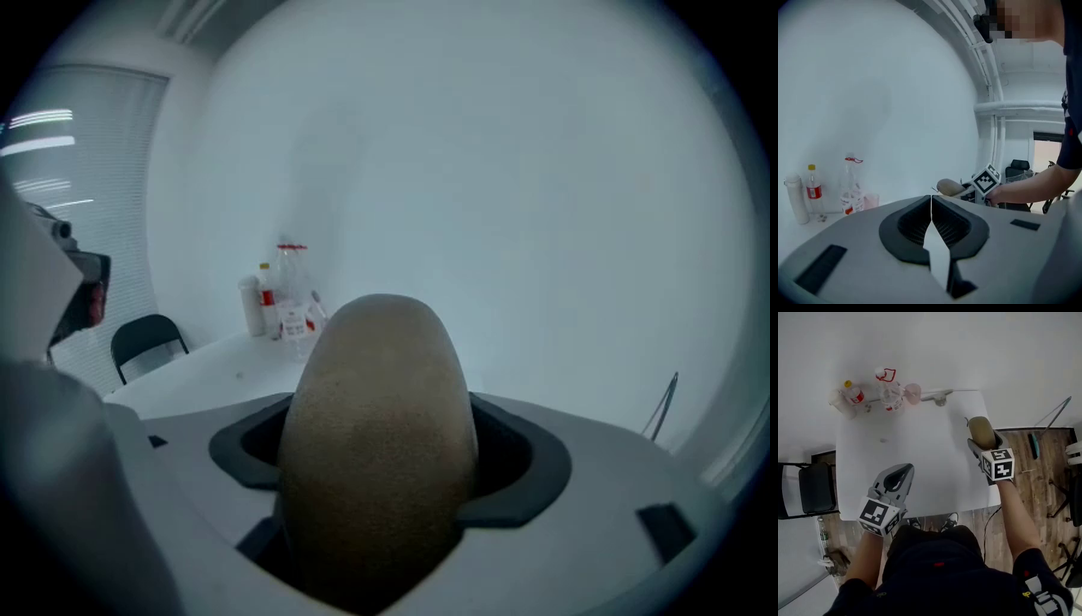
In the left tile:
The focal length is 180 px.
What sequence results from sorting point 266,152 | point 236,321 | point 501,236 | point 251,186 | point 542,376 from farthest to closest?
point 236,321
point 251,186
point 266,152
point 542,376
point 501,236

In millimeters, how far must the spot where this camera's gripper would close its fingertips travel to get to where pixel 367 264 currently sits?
343

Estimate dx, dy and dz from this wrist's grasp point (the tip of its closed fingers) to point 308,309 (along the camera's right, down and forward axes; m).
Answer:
(-0.180, -0.039, 0.321)

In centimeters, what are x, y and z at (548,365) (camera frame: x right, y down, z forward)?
(38.9, 14.4, 33.1)

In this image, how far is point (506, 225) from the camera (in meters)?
0.30

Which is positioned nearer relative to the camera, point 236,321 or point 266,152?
point 266,152

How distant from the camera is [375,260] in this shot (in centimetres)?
40.8

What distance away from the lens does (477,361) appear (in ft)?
1.28

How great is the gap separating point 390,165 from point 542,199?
0.32 meters

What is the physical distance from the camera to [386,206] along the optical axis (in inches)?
14.31

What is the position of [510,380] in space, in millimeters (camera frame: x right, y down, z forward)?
(308, 187, 373)

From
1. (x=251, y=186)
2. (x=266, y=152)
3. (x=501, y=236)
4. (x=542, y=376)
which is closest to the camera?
(x=501, y=236)

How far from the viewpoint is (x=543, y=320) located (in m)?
0.32

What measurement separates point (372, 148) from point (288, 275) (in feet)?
1.19

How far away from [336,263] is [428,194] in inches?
10.50

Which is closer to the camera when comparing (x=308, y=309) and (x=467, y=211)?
(x=467, y=211)

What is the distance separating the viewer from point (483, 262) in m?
0.33

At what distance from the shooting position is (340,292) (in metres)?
0.46

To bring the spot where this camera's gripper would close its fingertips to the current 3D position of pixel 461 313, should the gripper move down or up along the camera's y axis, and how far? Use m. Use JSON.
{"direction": "up", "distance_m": 0.033}

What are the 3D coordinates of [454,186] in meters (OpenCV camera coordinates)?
(0.136, -0.233, 0.307)

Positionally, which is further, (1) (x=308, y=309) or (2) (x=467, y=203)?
(1) (x=308, y=309)

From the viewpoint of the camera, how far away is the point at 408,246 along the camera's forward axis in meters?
0.37

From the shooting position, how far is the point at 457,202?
1.035ft

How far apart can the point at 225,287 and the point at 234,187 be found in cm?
39.9

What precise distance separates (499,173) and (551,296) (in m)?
0.27

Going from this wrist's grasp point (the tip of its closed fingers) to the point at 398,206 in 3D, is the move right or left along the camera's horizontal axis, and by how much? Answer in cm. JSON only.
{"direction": "right", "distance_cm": 3.7}

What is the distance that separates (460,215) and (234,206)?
2.530ft
